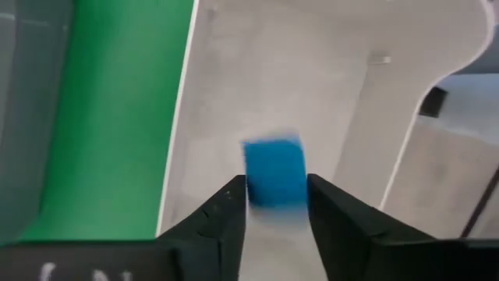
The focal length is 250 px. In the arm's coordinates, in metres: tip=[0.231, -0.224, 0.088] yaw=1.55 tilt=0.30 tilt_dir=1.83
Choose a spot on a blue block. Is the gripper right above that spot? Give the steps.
Blue block: at (272, 168)
Going straight down, the gripper lands at: (274, 187)
Error right in the picture ~ -0.005 m
Error up in the picture ~ 0.013 m
Picture right, in the arm's axes = (cos(yaw), sin(yaw)) = (cos(1.55), sin(1.55)) = (0.021, 1.000)
Picture up, in the arm's axes = (-sin(yaw), cos(yaw)) = (-1.000, 0.021)
Move = error right * picture right + error up * picture up = -0.005 * (0.021, 1.000) + 0.013 * (-1.000, 0.021) = (-0.013, -0.005) m
Target = tip + move = (0.231, -0.224) + (-0.013, -0.005) = (0.218, -0.229) m
Length of the move = sqrt((-0.013)**2 + (-0.005)**2) = 0.014 m
Lined up (within 0.02 m)? 0.014 < 0.02, so yes
